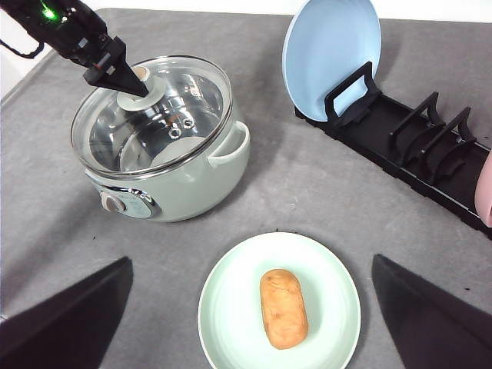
true width of the orange-brown potato: 4.8 cm
distance from camera to the orange-brown potato: 39.8 cm
